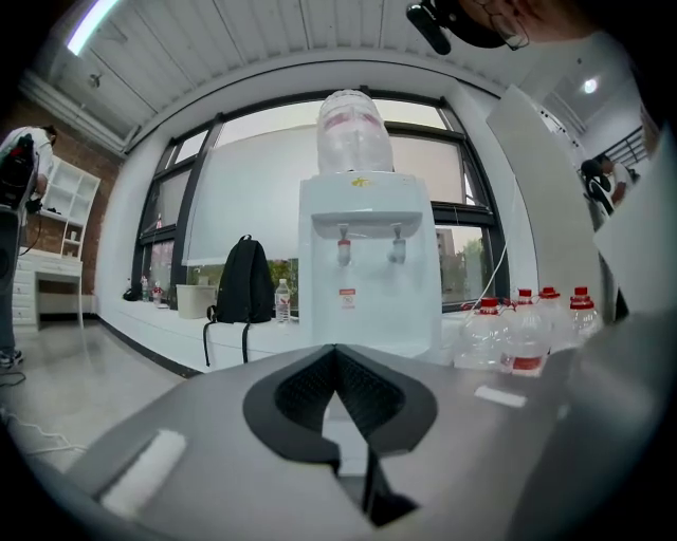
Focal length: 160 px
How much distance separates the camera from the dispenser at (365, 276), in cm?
The depth is 34.1cm.

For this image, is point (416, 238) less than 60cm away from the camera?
Yep.

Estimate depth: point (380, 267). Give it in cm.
Its depth is about 34.1cm.

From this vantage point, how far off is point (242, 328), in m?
It's roughly 0.687m from the lens.

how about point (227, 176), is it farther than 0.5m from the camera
Yep.

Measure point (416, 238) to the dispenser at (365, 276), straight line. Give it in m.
Around 0.145m.

